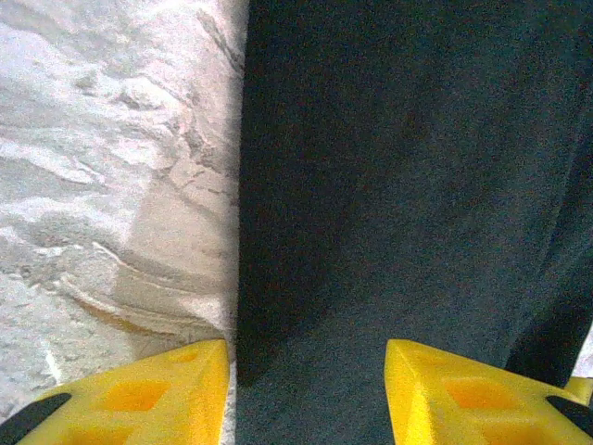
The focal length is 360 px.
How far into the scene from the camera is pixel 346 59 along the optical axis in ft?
0.263

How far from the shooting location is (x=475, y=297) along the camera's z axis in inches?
5.80

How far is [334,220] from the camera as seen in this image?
0.095 metres

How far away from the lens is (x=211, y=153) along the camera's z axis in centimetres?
7.1

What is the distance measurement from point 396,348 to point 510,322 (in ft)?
0.393

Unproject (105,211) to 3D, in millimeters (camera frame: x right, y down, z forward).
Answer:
(-35, -2, 65)

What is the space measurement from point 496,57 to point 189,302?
0.109m

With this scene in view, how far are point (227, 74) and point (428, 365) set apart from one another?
70 mm

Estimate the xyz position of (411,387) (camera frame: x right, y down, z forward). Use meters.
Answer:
(0.022, 0.033, 0.072)

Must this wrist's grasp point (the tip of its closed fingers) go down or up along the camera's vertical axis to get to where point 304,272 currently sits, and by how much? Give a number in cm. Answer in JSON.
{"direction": "up", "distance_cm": 2.2}

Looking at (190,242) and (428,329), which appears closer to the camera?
(190,242)

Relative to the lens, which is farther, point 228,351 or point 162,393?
point 228,351

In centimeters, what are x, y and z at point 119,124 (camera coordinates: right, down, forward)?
(-3.0, -1.7, 6.1)

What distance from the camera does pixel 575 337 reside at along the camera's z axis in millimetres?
201

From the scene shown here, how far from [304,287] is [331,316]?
0.015 m

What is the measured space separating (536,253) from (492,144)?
2.83 inches

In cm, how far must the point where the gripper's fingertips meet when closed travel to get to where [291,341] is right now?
1.0

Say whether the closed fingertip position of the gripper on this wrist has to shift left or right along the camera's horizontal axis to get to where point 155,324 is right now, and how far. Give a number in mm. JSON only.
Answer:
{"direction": "left", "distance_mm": 33}

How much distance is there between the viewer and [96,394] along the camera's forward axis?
0.211 ft

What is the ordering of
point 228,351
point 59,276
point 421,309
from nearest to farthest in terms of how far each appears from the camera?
point 59,276 < point 228,351 < point 421,309

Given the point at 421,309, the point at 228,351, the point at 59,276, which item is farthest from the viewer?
the point at 421,309

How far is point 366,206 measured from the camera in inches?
3.92

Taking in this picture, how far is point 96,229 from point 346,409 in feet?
0.339

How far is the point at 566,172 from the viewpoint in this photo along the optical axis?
0.153 m

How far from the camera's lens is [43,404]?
0.061 meters

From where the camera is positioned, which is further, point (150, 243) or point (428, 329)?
point (428, 329)

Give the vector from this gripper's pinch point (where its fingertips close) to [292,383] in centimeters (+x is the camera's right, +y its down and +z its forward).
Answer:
(-0.4, 1.3, 1.6)
